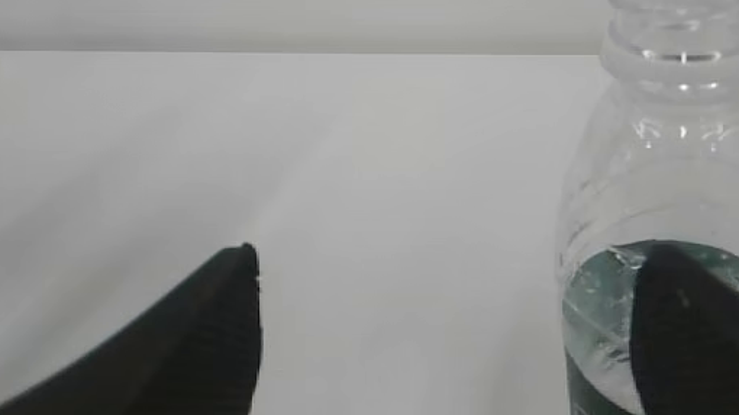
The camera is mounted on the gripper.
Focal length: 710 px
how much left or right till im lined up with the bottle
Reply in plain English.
Probably 0.126 metres right.
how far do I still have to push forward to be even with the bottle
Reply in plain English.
That'd be 0.212 metres.
